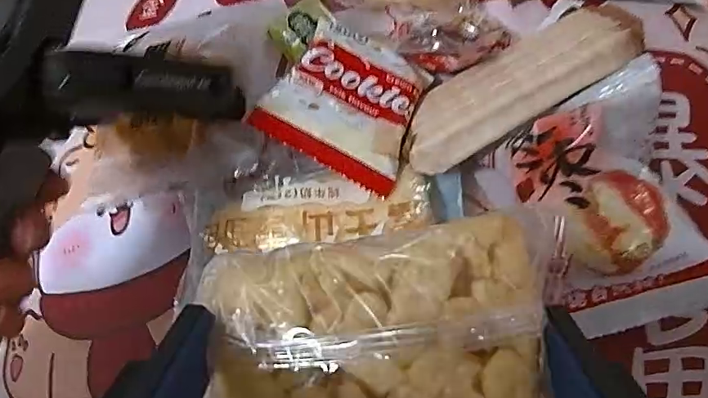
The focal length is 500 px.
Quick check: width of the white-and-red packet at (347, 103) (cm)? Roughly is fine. 6 cm
